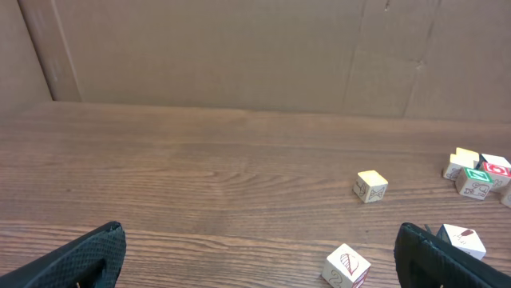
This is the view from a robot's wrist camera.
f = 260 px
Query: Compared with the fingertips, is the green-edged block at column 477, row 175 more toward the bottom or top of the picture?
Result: Top
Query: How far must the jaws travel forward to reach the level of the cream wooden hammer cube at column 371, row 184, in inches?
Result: 8.4 in
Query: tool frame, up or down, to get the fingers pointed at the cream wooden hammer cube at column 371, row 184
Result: Down
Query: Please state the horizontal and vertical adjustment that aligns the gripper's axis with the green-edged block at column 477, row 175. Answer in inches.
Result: Right by 12.3 in and down by 4.9 in
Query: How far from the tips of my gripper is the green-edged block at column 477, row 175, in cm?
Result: 41.0 cm
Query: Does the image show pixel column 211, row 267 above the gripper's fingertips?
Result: No
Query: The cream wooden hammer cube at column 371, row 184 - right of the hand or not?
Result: Yes
